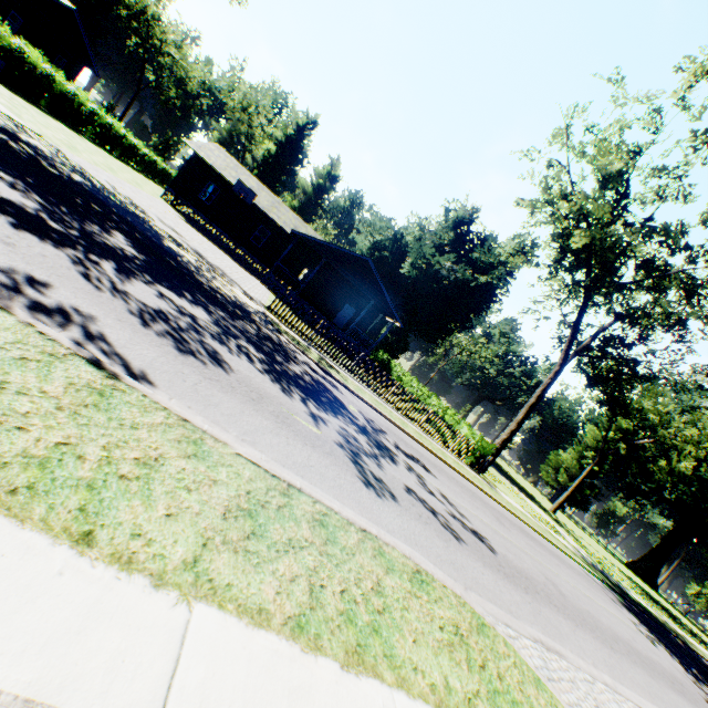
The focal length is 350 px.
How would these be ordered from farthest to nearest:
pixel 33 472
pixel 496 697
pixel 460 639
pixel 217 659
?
pixel 460 639, pixel 496 697, pixel 33 472, pixel 217 659

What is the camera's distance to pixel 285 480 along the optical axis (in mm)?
4336

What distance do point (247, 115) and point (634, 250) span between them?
7913 cm

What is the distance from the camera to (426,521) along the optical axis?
7.04 meters

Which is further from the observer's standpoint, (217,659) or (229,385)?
(229,385)

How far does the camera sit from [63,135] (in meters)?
18.2

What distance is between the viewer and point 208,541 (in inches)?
107

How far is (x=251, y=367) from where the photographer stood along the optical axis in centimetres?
751

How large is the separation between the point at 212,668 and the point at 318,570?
1.44m

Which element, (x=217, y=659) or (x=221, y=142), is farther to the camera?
(x=221, y=142)

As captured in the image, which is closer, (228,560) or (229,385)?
(228,560)

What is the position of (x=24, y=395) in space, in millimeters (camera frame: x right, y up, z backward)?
(-2484, -313, -2672)

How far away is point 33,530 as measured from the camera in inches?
77.1

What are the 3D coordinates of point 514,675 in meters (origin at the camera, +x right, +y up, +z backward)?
(1.94, -3.87, -4.26)

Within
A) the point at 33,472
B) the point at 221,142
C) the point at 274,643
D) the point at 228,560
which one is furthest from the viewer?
the point at 221,142

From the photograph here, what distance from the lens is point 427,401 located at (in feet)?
86.7

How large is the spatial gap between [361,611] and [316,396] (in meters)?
6.30

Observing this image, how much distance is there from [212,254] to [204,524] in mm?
19805

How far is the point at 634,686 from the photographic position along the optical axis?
7504mm

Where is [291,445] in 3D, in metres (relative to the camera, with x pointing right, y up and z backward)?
(-1.00, -1.45, -5.64)

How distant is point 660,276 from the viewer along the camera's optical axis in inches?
656

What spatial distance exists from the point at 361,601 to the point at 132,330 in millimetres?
4577

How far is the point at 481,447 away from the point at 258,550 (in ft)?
65.9
